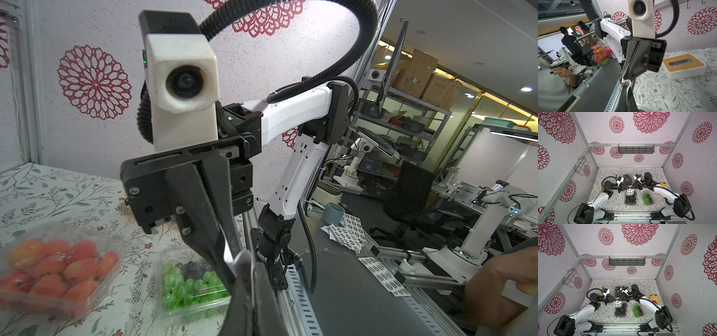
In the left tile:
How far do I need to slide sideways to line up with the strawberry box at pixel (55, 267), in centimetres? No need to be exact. 32 centimetres left
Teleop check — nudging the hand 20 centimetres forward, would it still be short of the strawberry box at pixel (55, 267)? no
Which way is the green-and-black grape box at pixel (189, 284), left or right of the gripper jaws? left
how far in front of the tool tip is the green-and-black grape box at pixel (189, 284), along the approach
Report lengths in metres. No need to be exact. ~0.16 metres
